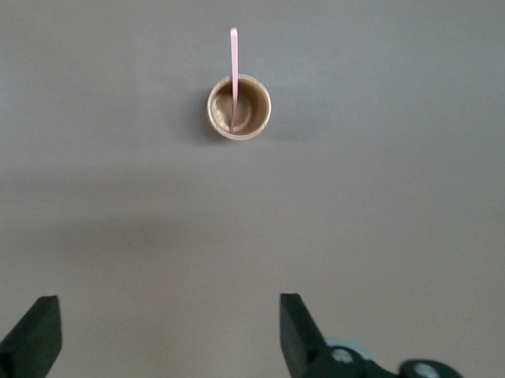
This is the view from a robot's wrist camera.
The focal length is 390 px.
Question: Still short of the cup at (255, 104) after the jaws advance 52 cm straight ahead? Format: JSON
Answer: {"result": false}

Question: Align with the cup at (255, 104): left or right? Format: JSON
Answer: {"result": "right"}

